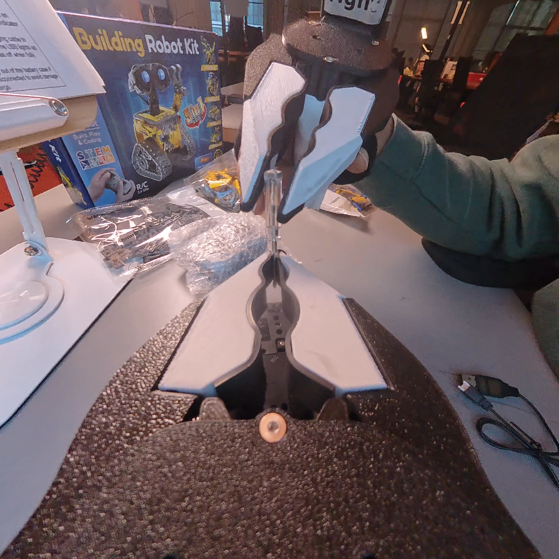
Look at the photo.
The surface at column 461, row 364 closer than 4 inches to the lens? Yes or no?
No.
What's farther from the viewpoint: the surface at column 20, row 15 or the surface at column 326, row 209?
The surface at column 326, row 209.
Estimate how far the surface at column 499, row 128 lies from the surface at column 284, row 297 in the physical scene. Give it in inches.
52.8 inches.
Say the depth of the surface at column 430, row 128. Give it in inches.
157.2 inches.
